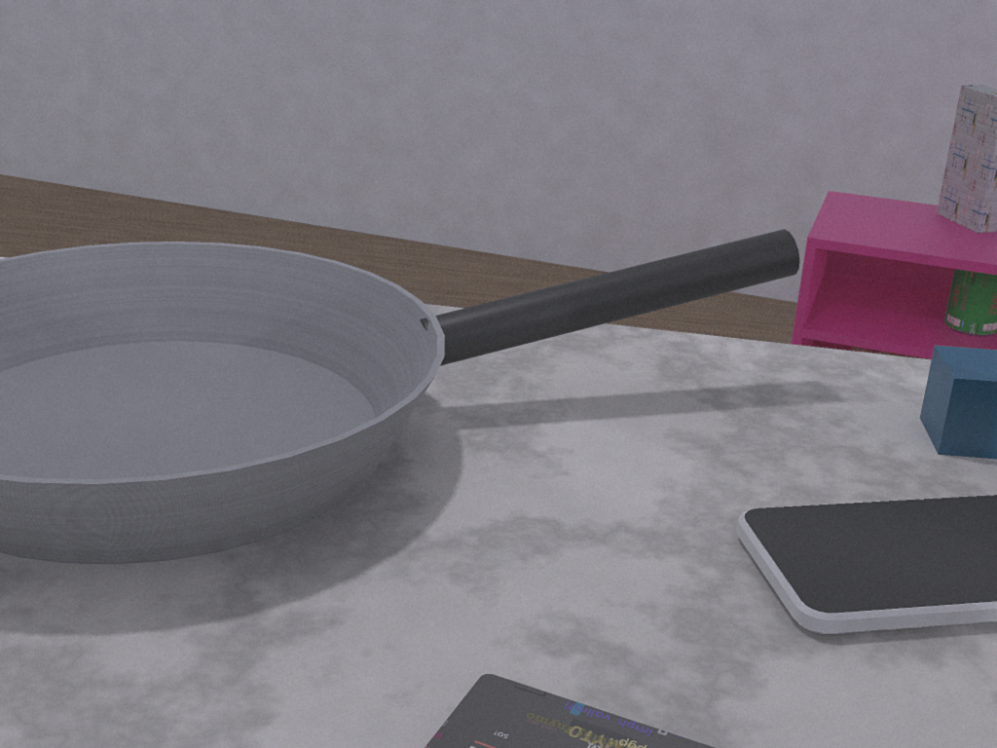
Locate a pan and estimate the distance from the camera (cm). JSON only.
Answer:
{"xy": [249, 382], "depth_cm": 56.8}

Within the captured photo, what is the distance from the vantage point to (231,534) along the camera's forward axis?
44.2cm

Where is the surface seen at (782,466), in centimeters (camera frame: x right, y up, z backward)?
(11.8, -3.8, -52.8)

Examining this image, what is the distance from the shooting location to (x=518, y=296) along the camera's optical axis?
21.60 inches

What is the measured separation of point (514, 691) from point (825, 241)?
1429 millimetres

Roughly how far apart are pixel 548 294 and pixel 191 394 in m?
0.16

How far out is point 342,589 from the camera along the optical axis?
1.411ft

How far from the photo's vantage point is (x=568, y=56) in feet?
11.12

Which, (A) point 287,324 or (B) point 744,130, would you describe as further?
(B) point 744,130

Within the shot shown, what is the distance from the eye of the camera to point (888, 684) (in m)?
0.40

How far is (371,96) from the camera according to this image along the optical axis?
142.85 inches

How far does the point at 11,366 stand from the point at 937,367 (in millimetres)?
411

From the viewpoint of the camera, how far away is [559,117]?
346.2 centimetres

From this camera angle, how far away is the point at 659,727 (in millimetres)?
373

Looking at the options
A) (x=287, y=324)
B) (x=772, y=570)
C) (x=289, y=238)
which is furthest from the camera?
(x=289, y=238)

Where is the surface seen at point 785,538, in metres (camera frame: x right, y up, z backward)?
(0.103, -0.059, -0.457)

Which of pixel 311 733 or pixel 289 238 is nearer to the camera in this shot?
pixel 311 733

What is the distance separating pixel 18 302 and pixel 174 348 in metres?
0.07
